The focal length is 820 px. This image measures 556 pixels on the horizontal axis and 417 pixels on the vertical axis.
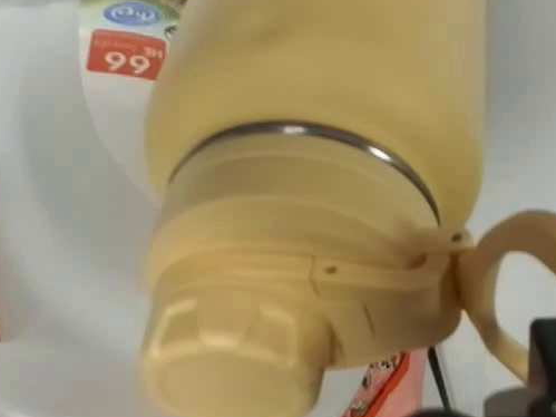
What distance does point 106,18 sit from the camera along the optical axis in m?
0.35

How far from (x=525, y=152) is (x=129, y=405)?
1.045 feet

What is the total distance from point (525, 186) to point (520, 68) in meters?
0.09

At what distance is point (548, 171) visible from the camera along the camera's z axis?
49.5 centimetres

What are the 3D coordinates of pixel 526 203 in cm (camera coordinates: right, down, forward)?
(16.0, -0.4, 51.5)

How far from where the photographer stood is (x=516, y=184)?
1.645 feet

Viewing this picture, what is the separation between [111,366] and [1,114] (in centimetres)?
11.6

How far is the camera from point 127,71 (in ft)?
1.08

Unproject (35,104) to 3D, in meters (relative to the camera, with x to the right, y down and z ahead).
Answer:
(-0.084, -0.036, 0.319)

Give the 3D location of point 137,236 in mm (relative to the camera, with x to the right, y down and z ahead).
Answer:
(-44, 10, 281)

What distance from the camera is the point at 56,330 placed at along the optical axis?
0.27 meters

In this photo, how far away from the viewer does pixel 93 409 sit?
0.24 meters

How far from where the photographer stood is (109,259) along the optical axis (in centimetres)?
27.9

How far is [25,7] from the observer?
0.35 metres

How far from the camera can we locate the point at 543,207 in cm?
51.7
